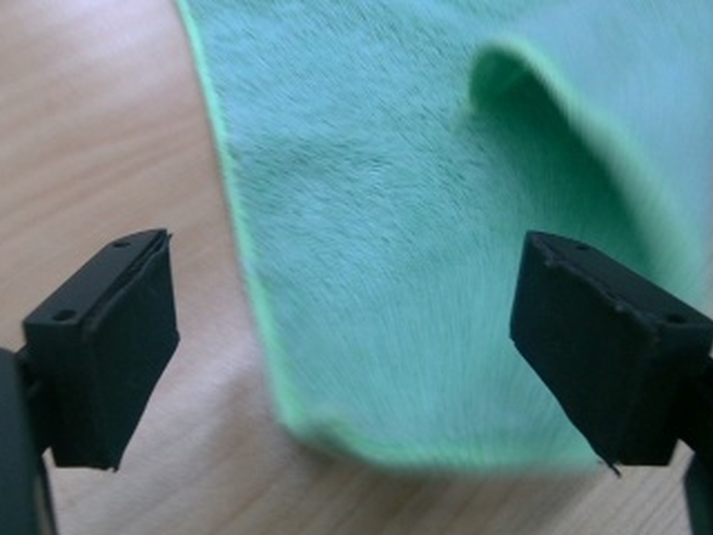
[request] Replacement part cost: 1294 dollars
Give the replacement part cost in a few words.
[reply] 1294 dollars
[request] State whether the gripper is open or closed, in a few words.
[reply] It is open.
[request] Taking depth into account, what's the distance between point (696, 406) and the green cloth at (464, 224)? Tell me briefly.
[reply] Just about 10.4 cm.
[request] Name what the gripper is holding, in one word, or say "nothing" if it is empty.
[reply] Nothing
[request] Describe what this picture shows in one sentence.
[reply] Two black gripper fingers are spread apart above a fuzzy green cloth with a folded edge, lying on a light wood-grain surface.
